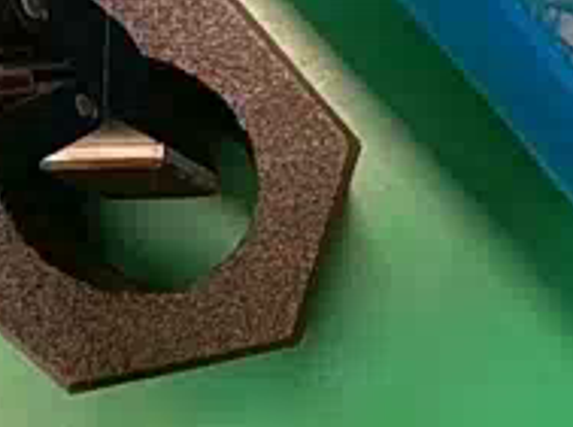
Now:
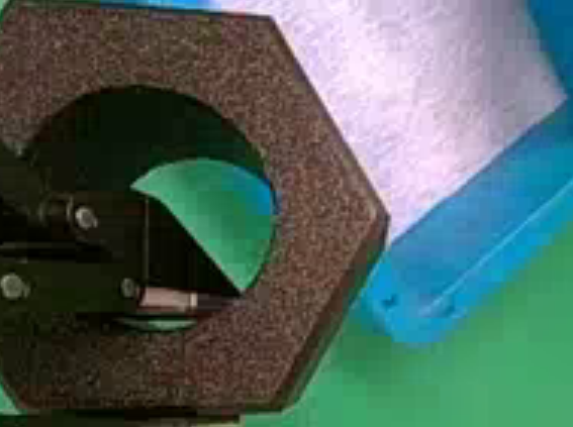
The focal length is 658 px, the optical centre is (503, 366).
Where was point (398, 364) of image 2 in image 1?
out of view
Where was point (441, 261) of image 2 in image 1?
out of view
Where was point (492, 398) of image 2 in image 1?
out of view
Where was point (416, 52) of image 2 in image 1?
out of view
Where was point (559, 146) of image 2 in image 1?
out of view
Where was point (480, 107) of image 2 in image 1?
out of view
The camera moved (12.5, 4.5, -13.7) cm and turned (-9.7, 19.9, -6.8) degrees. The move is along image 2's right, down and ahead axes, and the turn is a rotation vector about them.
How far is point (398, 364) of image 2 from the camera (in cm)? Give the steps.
In image 1: out of view, so can't triangulate
Estimated depth ≈ 46.2 cm
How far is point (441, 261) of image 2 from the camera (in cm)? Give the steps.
In image 1: out of view, so can't triangulate
Estimated depth ≈ 36.8 cm
